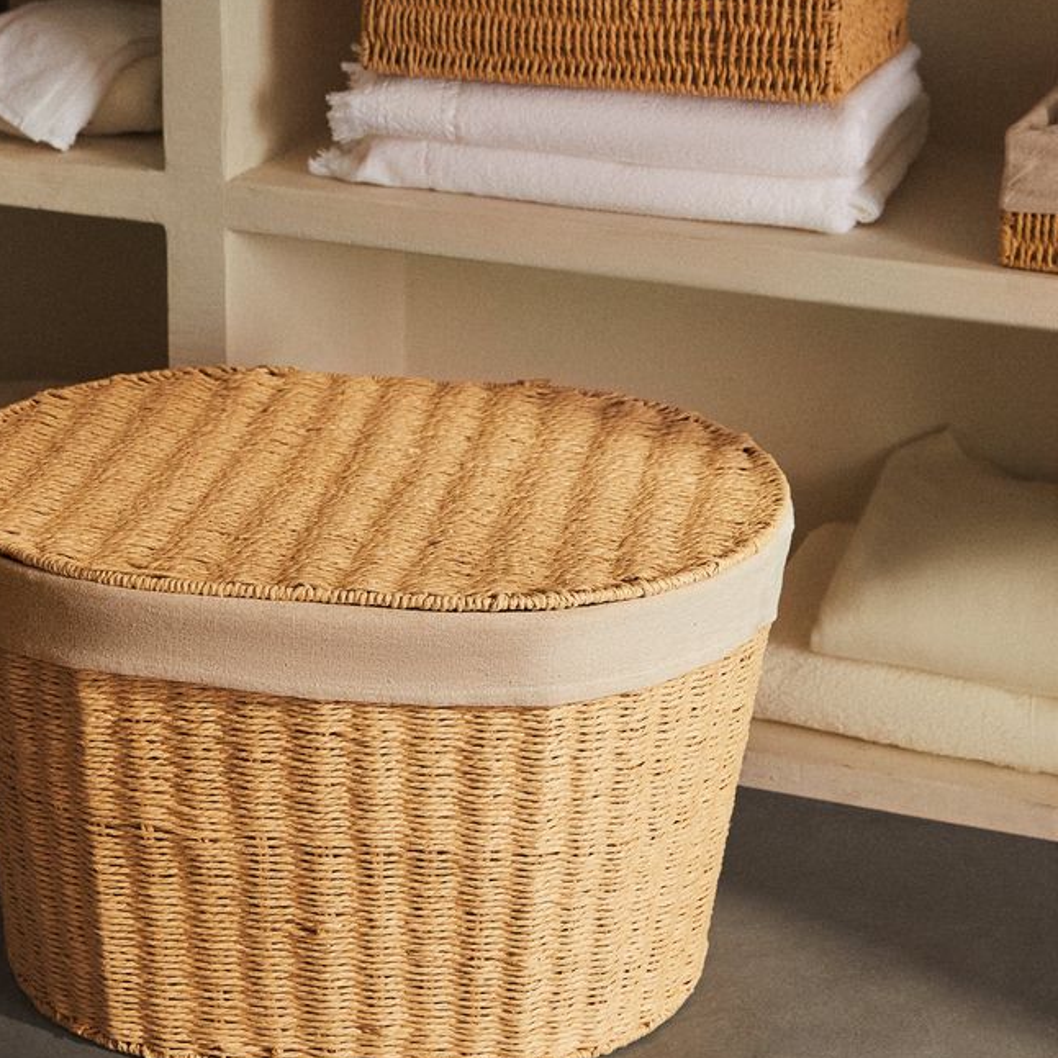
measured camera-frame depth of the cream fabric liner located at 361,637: 205 cm
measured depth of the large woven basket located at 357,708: 207 cm
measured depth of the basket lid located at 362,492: 219 cm
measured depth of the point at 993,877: 244 cm
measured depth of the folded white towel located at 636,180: 236 cm
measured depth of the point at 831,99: 229 cm
